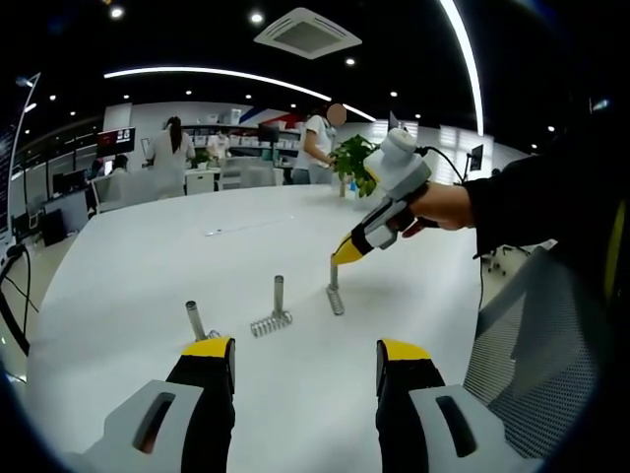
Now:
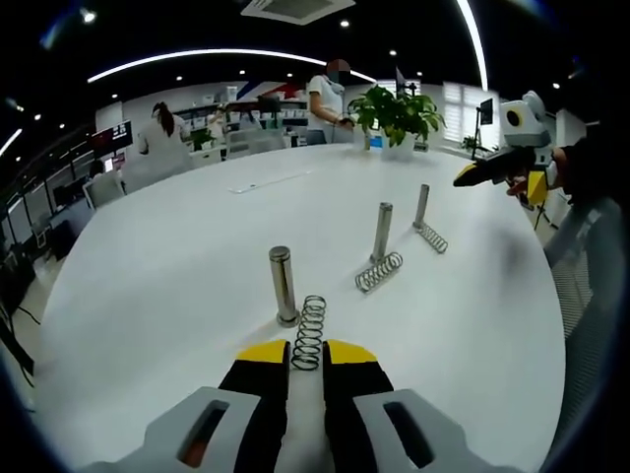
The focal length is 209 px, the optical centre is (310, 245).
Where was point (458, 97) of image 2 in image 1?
[453, 140]
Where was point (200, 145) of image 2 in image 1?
[196, 164]
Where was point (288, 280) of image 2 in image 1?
[197, 320]
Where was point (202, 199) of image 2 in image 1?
[178, 235]
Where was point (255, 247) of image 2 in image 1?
[200, 290]
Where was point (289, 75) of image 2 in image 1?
[293, 106]
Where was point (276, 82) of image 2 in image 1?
[279, 111]
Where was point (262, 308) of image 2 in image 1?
[190, 333]
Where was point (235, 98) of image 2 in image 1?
[238, 121]
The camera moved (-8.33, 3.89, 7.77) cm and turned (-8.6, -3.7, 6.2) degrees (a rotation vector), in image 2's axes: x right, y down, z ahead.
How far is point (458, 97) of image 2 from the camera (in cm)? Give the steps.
Same point in image 1: (453, 140)
Lens distortion: too large to triangulate
Depth by eye ≈ 317.2 cm
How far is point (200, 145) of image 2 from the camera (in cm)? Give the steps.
Same point in image 1: (196, 164)
Lens distortion: too large to triangulate
Depth by eye ≈ 280.6 cm
